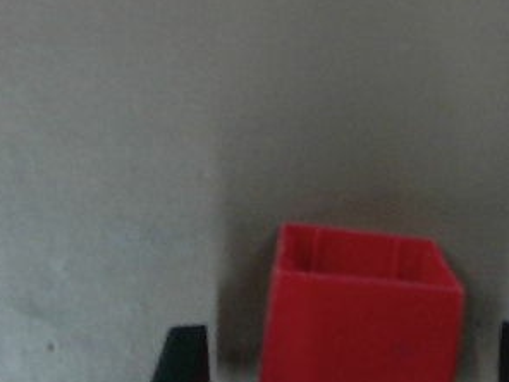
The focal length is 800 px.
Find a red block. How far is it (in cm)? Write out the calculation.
Location: (365, 305)
Edges: (264, 354), (453, 377)
Span in pixels = sqrt((453 - 264)^2 + (377 - 354)^2) = 190 px
True span ≈ 3.0 cm
Depth = focal length * true span / span in pixels = 800 * 3.0 / 190 = 12.6 cm
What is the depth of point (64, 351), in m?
0.162
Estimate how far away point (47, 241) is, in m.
0.161
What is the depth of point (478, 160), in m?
0.159
